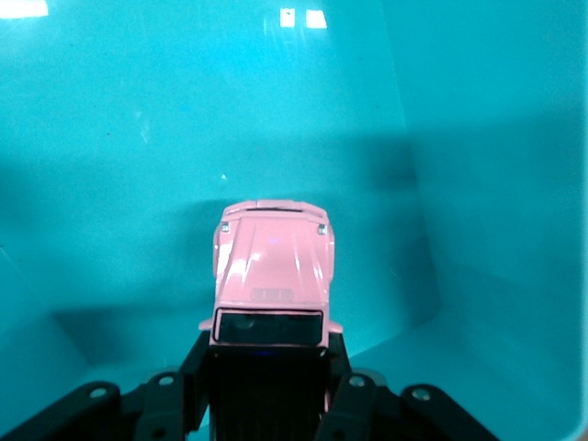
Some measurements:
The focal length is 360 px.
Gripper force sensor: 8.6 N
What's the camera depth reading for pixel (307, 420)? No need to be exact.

0.14 meters.

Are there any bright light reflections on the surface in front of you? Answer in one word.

Yes

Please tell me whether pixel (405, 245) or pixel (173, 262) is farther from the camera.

Pixel (405, 245).

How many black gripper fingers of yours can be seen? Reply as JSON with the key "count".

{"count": 2}

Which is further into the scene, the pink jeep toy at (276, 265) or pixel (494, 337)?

Pixel (494, 337).

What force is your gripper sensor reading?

My gripper force sensor reads 8.6 N.

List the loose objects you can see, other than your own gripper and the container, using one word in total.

Car

